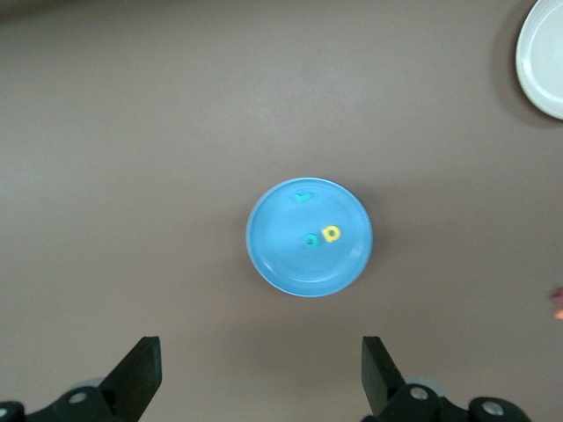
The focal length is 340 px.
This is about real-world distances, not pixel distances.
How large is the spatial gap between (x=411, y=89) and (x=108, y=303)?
63.1 centimetres

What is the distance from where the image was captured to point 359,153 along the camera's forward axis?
532mm

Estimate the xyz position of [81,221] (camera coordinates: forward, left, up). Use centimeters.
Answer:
(59.2, 35.5, -1.1)

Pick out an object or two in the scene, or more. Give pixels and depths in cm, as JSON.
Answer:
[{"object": "blue plate", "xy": [281, 256], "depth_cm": 56.9}]

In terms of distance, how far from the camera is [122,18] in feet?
1.70

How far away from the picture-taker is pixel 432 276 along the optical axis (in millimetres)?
563

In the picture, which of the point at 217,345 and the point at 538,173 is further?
the point at 217,345

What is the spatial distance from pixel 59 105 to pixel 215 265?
0.37 m

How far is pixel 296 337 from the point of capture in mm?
605

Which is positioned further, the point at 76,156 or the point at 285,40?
the point at 76,156

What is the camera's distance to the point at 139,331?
0.63 metres

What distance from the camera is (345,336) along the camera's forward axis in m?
0.60

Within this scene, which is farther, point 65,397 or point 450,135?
point 450,135

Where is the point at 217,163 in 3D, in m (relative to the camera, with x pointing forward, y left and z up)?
(0.552, 0.108, 0.082)

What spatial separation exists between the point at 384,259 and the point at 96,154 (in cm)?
51.1

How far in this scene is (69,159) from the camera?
570mm

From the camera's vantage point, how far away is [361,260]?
543 mm
